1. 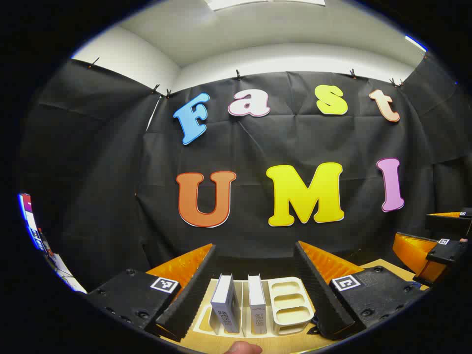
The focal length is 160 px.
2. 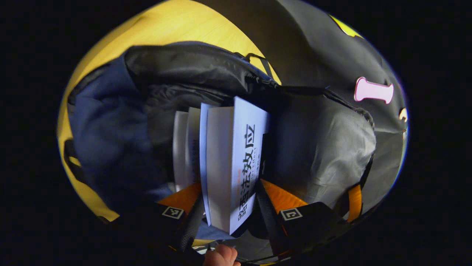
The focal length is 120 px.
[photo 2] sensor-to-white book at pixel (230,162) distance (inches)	3
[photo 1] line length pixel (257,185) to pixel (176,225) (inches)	17
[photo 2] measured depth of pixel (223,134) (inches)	3
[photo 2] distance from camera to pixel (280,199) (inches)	3
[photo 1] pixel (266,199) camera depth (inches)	24
